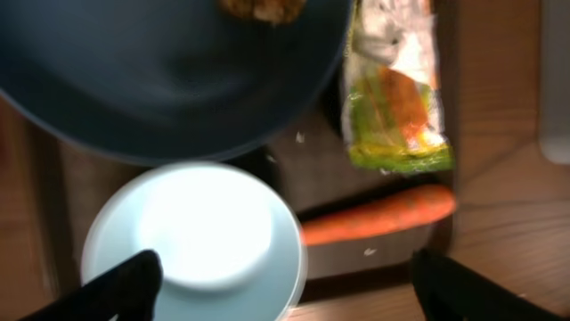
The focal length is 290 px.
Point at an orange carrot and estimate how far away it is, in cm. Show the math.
Pixel: (419, 206)
Endpoints: (373, 201), (383, 234)
Apparent size = √((383 − 373)² + (234 − 201)²) = 34 px
Physical size ≈ 2.4 cm
Depth = focal length × physical size / apparent size = 290 × 2.4 / 34 = 20.5 cm
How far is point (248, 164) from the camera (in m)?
0.210
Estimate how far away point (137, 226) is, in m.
0.191
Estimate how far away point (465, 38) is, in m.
0.237
